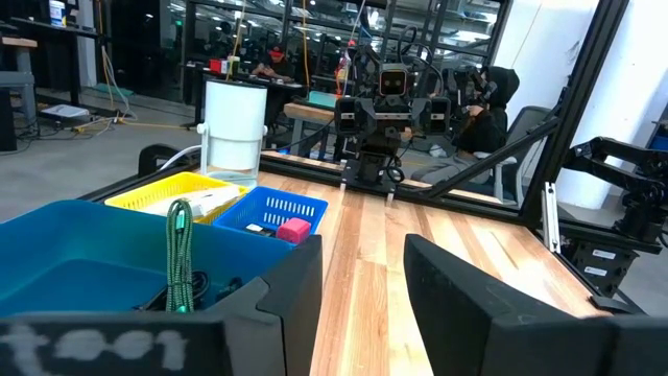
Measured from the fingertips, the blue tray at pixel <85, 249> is 387 mm away.
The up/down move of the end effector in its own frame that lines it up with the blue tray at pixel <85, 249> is 129 mm down.
